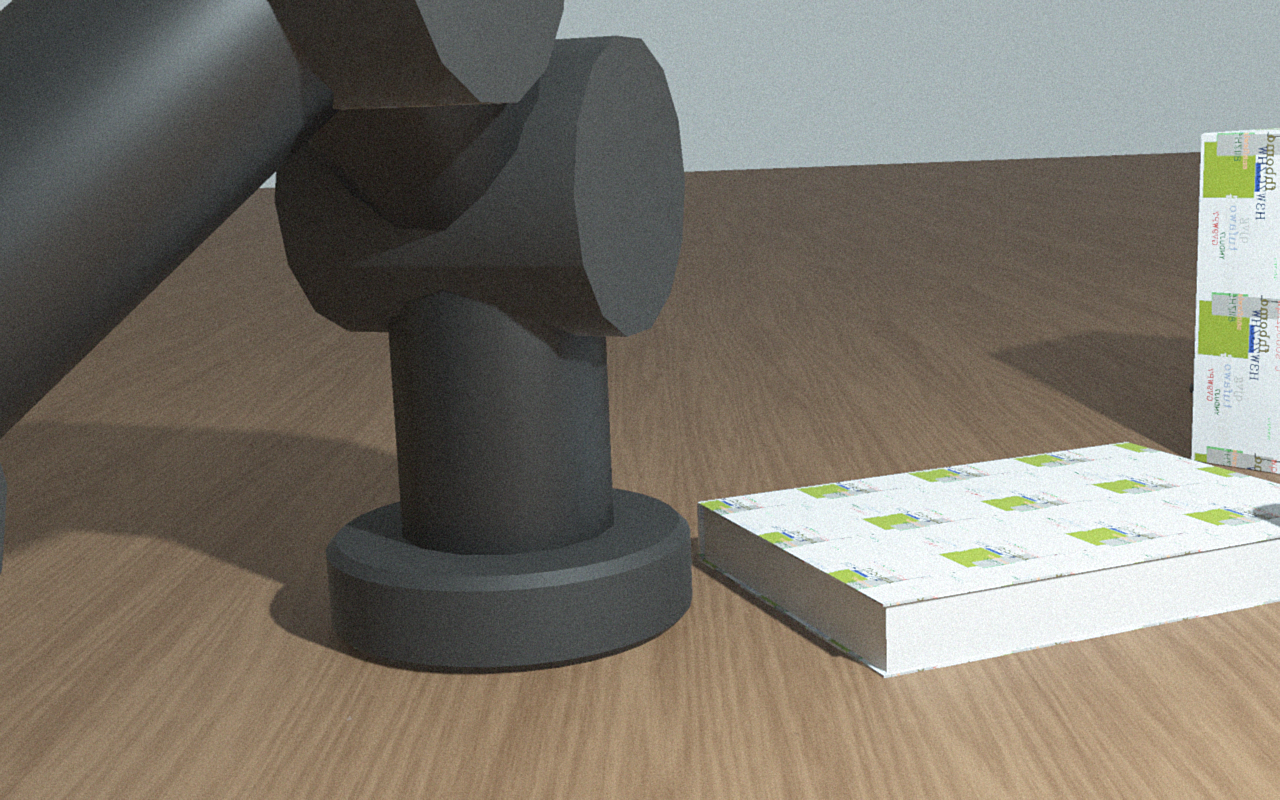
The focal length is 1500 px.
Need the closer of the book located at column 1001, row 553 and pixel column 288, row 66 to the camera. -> Pixel column 288, row 66
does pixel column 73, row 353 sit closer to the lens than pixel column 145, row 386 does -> Yes
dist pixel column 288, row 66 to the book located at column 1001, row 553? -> 30.3 cm
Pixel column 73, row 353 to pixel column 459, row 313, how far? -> 14.5 cm
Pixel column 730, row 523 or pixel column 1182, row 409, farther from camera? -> Pixel column 1182, row 409
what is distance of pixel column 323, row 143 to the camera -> 47.7 cm
